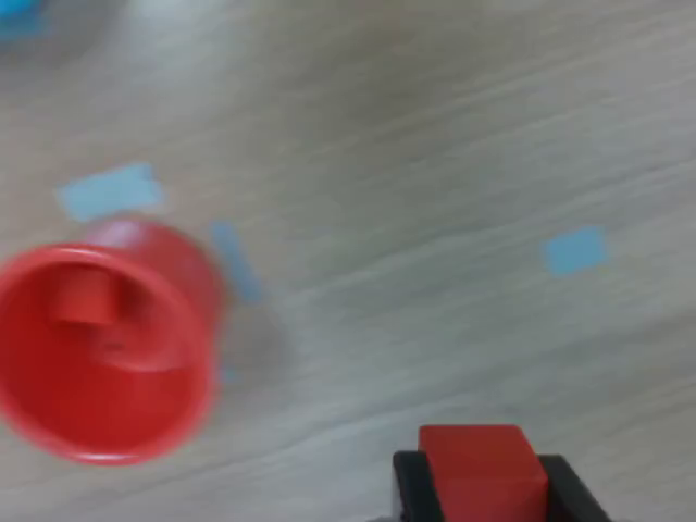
From one end to the other, the small blue tape scrap @ column 576, row 250 is roughly 1.1 in.
The width across the small blue tape scrap @ column 576, row 250 works out to 0.8 in.
Along the camera's viewing axis, the small blue tape scrap @ column 576, row 250 is 12.7 in out.
